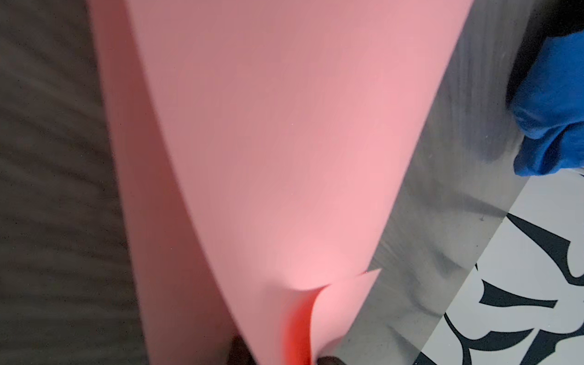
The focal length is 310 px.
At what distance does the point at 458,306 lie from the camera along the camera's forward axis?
2.256ft

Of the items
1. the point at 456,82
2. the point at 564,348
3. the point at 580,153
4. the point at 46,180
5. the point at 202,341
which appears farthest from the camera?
the point at 564,348

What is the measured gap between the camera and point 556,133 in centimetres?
28.5

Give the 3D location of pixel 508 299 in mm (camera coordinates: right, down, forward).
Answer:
(409, 211, 667)

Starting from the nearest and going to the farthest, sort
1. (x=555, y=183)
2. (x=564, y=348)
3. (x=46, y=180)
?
1. (x=46, y=180)
2. (x=564, y=348)
3. (x=555, y=183)

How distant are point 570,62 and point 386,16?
14.8 centimetres

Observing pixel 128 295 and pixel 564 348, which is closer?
pixel 128 295

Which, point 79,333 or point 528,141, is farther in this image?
point 528,141

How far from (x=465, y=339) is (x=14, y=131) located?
78.9 centimetres

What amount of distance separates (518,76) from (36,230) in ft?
0.858

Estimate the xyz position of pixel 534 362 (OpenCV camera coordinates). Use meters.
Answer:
(0.425, 0.301, 0.623)

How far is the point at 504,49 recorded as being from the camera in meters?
0.169

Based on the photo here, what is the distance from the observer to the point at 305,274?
0.345 feet

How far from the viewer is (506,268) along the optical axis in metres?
0.684

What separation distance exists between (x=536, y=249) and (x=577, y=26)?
24.12 inches

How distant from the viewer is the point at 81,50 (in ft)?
0.115

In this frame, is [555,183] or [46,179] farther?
[555,183]

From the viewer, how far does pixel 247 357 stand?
0.264 feet

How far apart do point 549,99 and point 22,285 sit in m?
0.226

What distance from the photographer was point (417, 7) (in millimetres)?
83

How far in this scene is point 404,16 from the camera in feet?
0.263

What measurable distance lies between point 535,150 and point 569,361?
0.519 metres

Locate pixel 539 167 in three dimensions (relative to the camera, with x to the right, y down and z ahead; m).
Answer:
(0.211, -0.012, 0.303)
